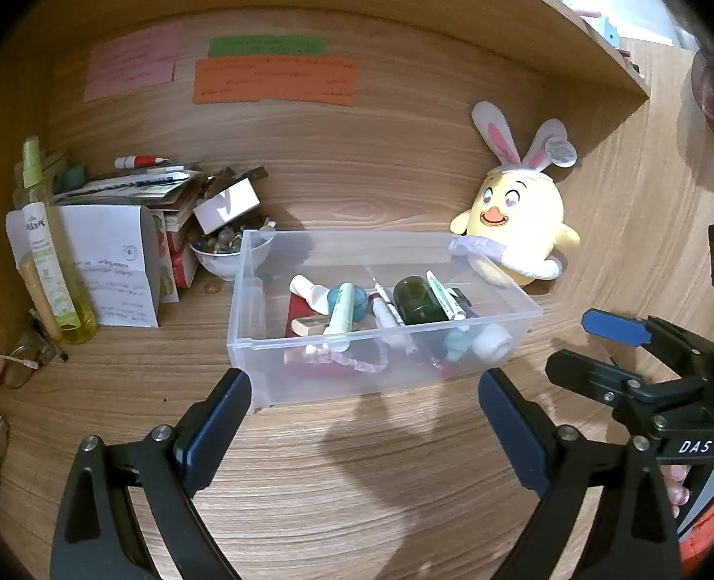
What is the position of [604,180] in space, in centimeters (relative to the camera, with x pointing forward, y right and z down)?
(28.0, 34.5, -15.5)

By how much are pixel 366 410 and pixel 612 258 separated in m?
0.38

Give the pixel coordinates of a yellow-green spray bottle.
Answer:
(49, 258)

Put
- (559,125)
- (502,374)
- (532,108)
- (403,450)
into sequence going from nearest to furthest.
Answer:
(502,374)
(403,450)
(559,125)
(532,108)

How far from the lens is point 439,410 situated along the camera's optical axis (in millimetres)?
224

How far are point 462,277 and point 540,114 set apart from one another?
0.34 metres

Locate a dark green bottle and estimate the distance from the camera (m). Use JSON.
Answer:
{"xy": [416, 306], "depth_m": 0.280}

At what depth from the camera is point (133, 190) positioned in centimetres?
21.2

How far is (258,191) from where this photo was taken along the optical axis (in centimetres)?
36.4

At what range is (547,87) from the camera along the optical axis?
0.33 metres

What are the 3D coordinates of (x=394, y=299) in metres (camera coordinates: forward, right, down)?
(0.315, 0.040, 0.010)

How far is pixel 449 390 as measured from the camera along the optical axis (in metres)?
0.24

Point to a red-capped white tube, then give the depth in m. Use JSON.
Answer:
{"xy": [385, 309], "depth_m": 0.287}

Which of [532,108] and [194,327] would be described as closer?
[194,327]

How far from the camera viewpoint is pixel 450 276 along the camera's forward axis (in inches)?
14.91

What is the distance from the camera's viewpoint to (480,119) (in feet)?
1.18

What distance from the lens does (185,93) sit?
0.846ft

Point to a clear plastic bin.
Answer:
[318,359]

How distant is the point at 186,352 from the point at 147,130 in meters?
0.29

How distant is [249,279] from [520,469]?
241 mm

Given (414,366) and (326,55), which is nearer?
(414,366)
